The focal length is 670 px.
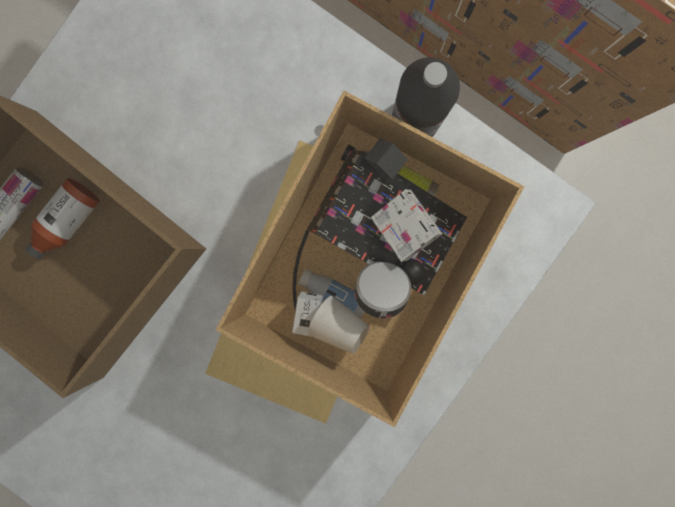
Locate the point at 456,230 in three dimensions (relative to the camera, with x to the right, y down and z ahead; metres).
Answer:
(0.195, -0.038, 1.104)

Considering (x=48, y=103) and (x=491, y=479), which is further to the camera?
(x=491, y=479)

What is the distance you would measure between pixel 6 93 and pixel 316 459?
4.581ft

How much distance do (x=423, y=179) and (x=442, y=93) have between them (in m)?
0.241

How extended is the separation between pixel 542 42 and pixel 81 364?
1.061 m

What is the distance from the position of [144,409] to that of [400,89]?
72.6 centimetres

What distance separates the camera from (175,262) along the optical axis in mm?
1074

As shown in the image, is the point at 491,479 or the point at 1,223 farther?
the point at 491,479

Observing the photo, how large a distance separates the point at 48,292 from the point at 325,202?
552 millimetres

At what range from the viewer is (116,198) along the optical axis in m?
1.053

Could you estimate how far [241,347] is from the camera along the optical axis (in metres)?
1.216

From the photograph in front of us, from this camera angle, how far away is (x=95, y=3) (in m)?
1.223

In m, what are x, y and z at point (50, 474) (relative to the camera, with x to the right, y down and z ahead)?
(-0.523, 0.403, 1.232)

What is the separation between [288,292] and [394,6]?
86.2cm

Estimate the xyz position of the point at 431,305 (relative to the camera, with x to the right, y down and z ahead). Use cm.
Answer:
(16.7, 9.2, 120.1)

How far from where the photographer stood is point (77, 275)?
1.225m

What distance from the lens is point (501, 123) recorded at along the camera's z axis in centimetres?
185.8

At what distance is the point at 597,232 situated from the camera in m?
1.851

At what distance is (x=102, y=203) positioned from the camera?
4.010ft

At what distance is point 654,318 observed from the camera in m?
1.848
